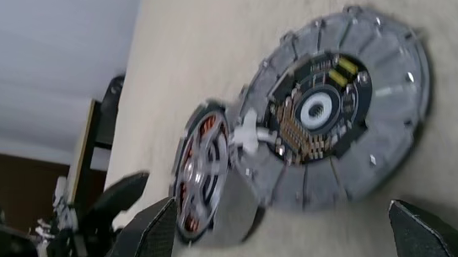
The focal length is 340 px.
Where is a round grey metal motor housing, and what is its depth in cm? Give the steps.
Position in the image: (363, 59)
Endpoints: (258, 200), (403, 24)
Apparent size = √((403 - 258)² + (200 - 24)²) = 228 px
Actual size ≈ 8.3 cm
Depth = focal length × actual size / apparent size = 340 × 8.3 / 228 = 12.4 cm
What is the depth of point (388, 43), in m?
0.109
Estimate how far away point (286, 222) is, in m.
0.151
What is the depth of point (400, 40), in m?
0.107
